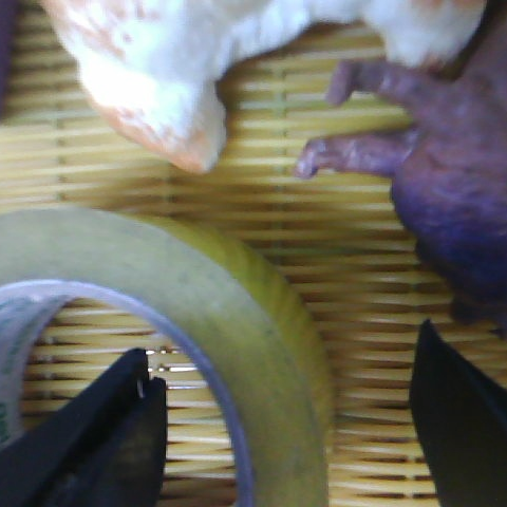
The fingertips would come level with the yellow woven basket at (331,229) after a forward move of 4 cm.
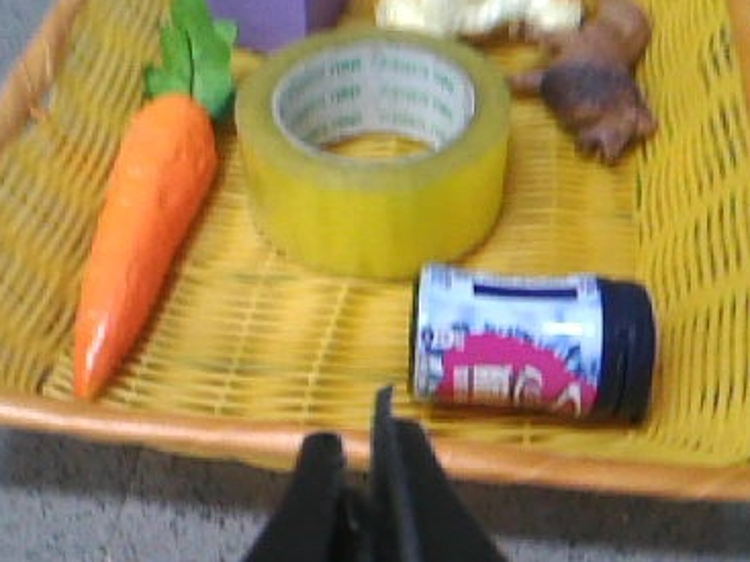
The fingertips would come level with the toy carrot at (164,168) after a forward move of 29 cm.
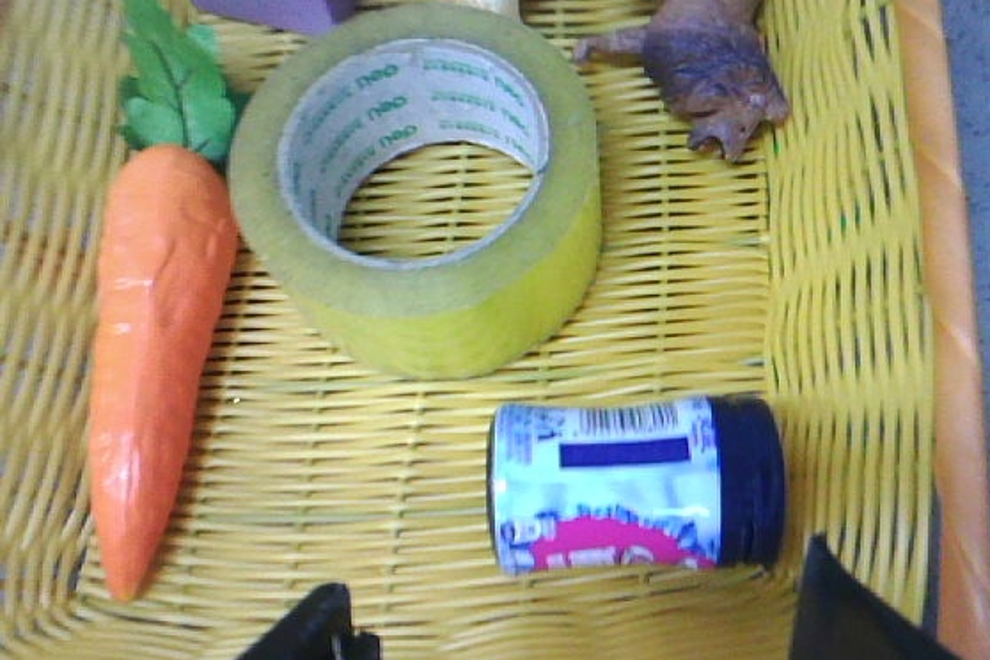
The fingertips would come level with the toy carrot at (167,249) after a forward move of 17 cm.
